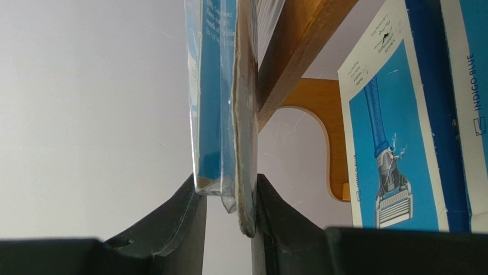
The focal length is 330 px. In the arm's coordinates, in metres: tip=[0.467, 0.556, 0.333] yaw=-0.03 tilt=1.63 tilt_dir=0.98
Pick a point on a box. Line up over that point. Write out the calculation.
Box: pixel (395, 83)
Spot straight below the gripper: (469, 200)
Gap right in the image ≈ 0.042 m, ignoring height (the point only appears left of the landing spot because of the viewpoint)
Gap up in the image ≈ 0.091 m
Image right, in the arm's axes = (cos(yaw), sin(yaw)) = (cos(-0.03), sin(-0.03)) = (1.000, -0.030)
Image up, in the arm's axes = (-sin(yaw), cos(yaw)) = (0.030, 1.000)
Move = gap right · image right + gap up · image up = 0.042 · (1.000, -0.030) + 0.091 · (0.030, 1.000) = (0.045, 0.090) m
Target = tip + move = (0.467, 0.556) + (0.045, 0.090) = (0.512, 0.646) m
Distance to move = √(0.045² + 0.090²) = 0.101 m
Lined up before the move (within 0.02 m)? 0.101 ≥ 0.02, so no
